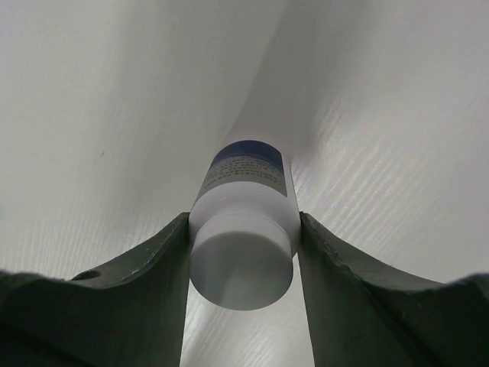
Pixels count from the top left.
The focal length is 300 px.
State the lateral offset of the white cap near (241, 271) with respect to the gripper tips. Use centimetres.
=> 0.1 centimeters left
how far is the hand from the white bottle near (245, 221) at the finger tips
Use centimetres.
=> 4.4 centimeters
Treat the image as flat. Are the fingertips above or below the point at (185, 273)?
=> above
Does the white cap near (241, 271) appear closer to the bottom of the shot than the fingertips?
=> yes
